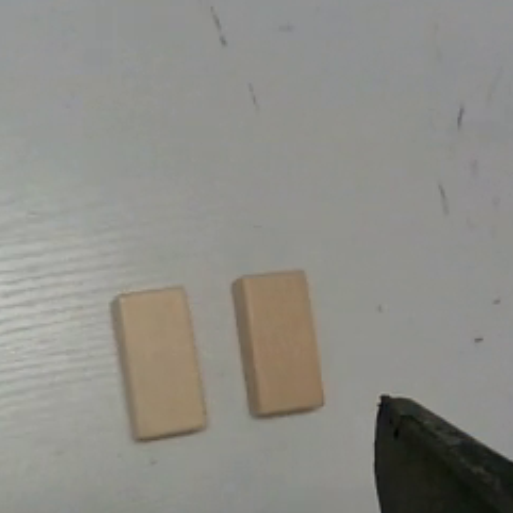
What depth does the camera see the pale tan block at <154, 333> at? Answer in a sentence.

From the look of it, the pale tan block at <154, 333> is 34 centimetres from the camera.

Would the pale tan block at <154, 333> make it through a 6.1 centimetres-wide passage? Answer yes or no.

Yes

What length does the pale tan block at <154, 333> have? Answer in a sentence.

Along its longest axis, the pale tan block at <154, 333> measures 6 centimetres.

